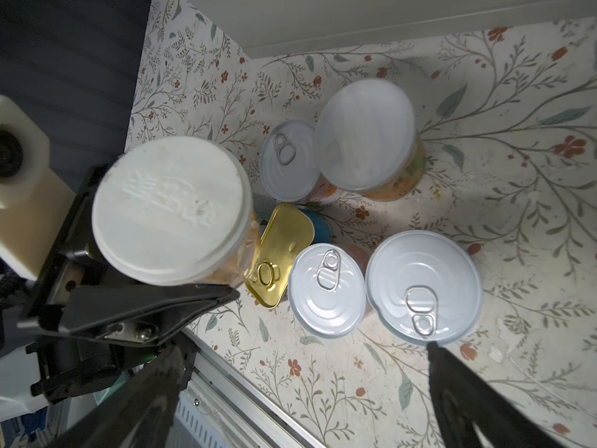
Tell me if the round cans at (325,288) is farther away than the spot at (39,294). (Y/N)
Y
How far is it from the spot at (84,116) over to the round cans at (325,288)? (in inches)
24.4 inches
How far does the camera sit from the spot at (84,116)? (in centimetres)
53.0 centimetres
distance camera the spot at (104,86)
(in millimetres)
542 millimetres
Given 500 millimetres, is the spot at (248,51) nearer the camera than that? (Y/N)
Y
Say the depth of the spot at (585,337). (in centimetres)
16.9 centimetres
